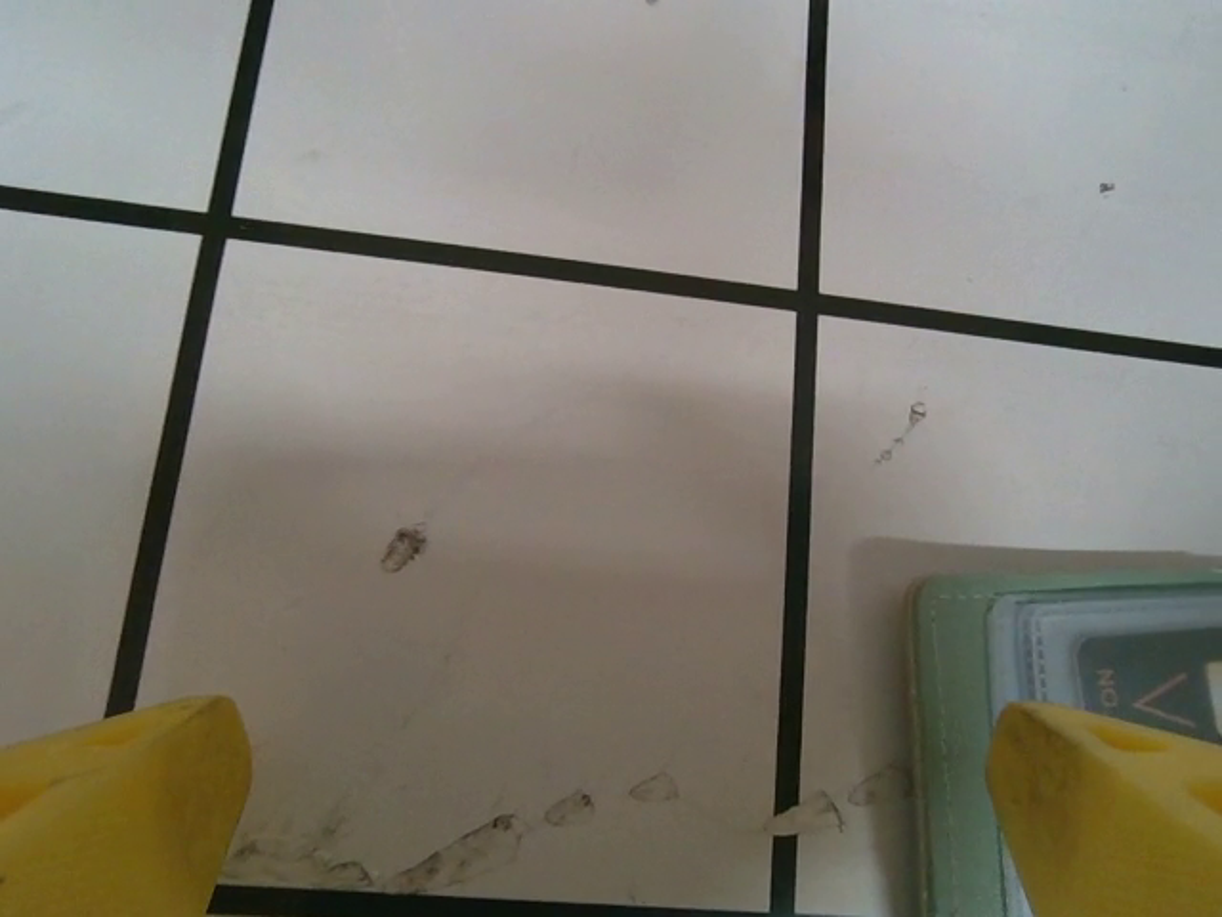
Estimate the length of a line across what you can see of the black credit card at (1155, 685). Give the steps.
Physical size: about 2.2 cm
Edges: (1081, 685), (1209, 685)
Size in pixels = 1209 - 1081 = 128 px
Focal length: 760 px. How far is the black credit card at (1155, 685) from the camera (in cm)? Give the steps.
Distance = focal length * physical size / size in pixels = 760 * 2.2 / 128 = 13.1 cm
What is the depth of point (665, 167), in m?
0.133
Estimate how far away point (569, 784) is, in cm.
11.3
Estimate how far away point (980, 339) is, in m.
0.134
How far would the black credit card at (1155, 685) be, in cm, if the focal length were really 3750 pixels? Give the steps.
Distance = focal length * physical size / size in pixels = 3750 * 2.2 / 128 = 64.5 cm
